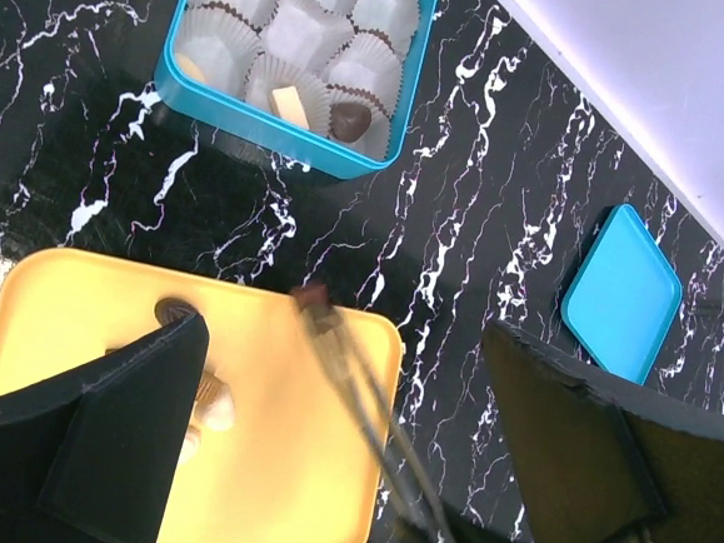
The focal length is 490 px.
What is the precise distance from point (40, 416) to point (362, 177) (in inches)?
15.06

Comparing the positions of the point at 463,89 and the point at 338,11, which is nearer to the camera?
the point at 338,11

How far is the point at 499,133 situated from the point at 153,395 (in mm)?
487

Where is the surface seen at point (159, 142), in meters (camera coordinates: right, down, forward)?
(-0.148, -0.094, 0.350)

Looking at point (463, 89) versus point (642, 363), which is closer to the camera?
point (463, 89)

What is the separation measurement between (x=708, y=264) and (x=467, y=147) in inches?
19.51

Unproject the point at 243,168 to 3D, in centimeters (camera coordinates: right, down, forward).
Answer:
(-9.4, -8.1, 38.2)

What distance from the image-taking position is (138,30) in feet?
1.123

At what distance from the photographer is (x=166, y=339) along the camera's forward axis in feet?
0.392

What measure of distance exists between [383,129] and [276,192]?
0.104 meters

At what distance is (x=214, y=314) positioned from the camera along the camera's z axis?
36.8 cm

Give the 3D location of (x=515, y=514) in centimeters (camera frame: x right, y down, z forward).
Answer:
(16.9, 26.7, 53.6)

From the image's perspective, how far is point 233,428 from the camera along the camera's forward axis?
37.6cm

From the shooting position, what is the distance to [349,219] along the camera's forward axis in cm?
43.0

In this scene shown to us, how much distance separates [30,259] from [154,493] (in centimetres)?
25.5

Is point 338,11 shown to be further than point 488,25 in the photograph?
No

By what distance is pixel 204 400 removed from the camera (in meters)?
0.355

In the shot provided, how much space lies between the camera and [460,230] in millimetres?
494

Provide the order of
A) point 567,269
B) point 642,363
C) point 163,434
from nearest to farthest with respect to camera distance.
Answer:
point 163,434
point 567,269
point 642,363

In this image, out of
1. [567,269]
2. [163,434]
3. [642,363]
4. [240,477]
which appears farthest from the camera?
[642,363]

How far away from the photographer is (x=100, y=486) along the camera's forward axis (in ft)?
0.286

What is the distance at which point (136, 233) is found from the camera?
34.3 centimetres

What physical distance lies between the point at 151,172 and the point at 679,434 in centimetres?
35.5
